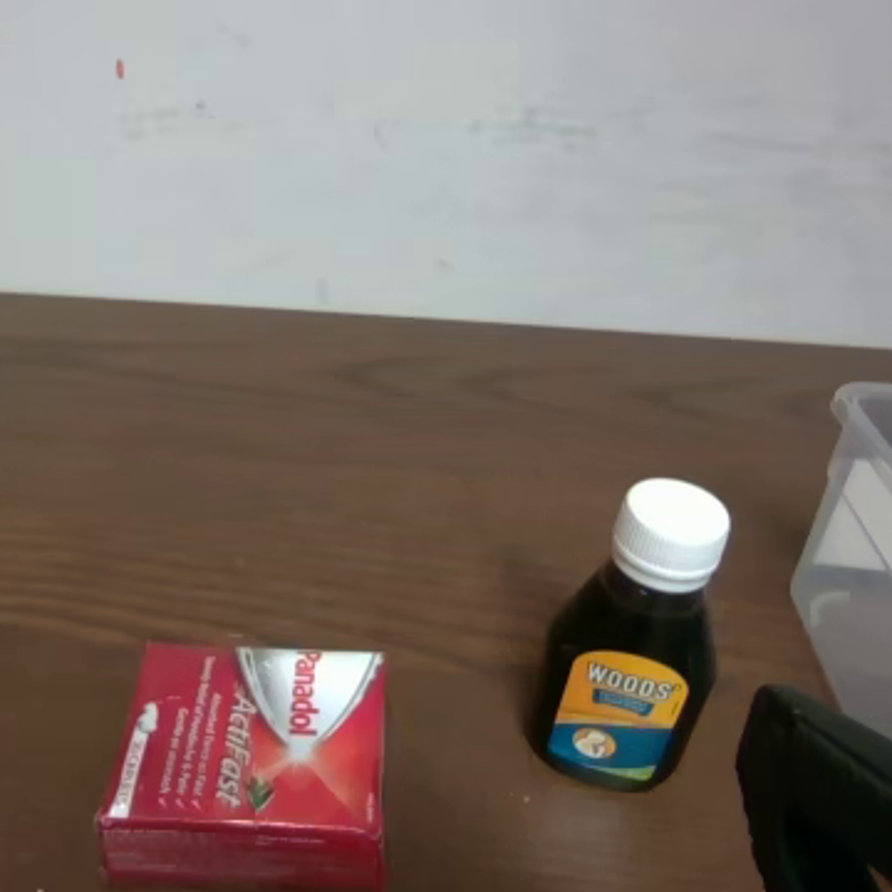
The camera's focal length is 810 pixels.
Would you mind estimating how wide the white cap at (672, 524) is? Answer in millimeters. Approximately 29 mm.
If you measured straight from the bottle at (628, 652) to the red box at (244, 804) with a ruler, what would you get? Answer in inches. About 4.9 in.
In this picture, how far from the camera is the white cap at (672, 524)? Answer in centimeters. Close to 22.9 cm.
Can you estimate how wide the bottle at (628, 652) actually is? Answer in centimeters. I'd estimate 4.8 cm.
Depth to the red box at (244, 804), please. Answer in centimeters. The depth is 23.8 cm.
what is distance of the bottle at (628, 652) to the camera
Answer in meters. The bottle at (628, 652) sits about 0.246 m away.
